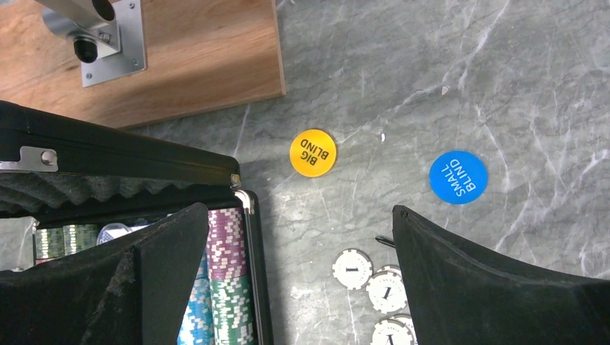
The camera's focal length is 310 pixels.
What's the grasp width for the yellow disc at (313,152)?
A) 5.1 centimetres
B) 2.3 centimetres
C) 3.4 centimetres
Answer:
A)
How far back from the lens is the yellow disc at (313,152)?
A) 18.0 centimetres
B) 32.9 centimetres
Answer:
B)
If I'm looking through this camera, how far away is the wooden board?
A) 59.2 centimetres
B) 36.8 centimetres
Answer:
B)
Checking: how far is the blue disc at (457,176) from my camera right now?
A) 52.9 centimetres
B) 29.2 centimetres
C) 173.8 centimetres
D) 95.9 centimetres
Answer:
B)
